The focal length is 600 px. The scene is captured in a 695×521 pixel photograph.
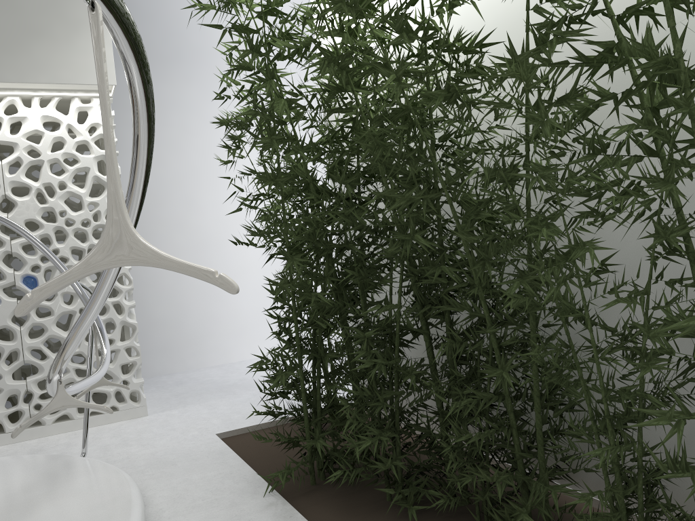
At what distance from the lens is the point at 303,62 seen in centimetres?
918

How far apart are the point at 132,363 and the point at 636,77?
521cm

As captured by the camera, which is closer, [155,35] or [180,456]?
[180,456]

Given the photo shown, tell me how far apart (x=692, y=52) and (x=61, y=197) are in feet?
17.0

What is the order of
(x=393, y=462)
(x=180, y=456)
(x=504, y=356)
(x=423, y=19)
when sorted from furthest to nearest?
(x=180, y=456), (x=393, y=462), (x=504, y=356), (x=423, y=19)

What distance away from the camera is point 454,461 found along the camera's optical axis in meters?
2.92

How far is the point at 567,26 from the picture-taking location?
2316mm

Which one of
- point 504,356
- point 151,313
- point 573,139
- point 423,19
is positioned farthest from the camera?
point 151,313

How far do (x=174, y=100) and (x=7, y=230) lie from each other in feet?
9.72

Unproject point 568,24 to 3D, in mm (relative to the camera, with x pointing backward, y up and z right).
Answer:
(-2359, 925, 866)

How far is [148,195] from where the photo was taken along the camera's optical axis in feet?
26.7

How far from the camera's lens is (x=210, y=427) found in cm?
519

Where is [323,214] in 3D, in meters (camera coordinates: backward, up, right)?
(-3.43, 0.26, -0.14)

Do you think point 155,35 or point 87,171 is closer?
point 87,171

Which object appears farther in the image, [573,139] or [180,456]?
[180,456]

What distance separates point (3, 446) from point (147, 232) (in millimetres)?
3459

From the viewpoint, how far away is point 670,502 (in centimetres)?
214

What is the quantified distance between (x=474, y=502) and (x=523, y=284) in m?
1.31

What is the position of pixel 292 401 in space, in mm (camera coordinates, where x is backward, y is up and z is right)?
(-5827, -1363, -529)

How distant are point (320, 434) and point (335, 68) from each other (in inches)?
85.4

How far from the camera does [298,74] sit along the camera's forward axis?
9.14m

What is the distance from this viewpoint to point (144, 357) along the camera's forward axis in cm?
803

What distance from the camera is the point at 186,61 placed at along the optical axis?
8413mm
